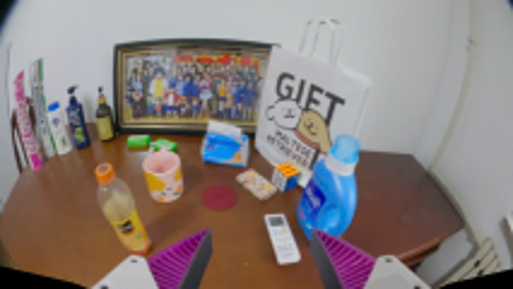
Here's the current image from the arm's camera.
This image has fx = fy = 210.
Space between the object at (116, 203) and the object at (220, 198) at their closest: 17.5cm
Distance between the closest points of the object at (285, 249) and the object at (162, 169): 21.2cm
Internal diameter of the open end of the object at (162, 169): 8.8cm
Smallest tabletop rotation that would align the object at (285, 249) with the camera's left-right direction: 76°
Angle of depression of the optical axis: 31°
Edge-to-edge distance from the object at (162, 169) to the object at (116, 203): 11.7cm
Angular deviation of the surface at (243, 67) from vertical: 13°
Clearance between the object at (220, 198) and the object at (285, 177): 11.2cm
